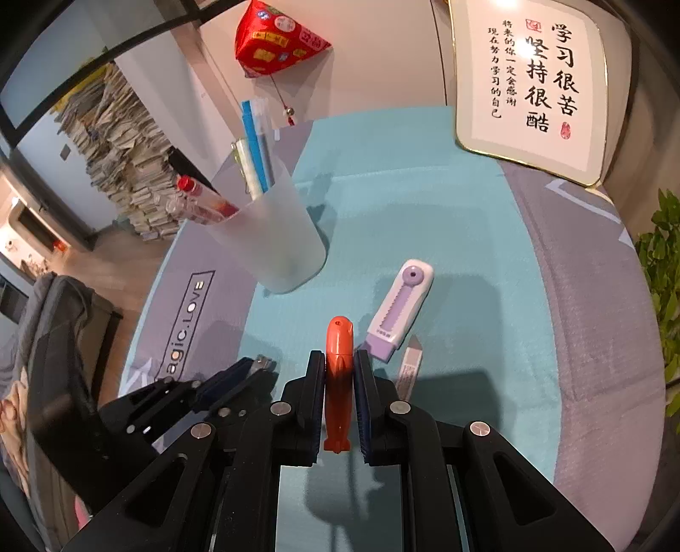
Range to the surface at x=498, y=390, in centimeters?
13.9
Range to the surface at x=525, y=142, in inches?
7.9
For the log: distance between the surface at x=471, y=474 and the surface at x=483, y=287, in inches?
6.1
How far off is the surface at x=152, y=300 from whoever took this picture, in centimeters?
27.6
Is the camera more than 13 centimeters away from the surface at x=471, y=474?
No.
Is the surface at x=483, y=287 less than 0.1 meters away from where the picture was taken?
No.
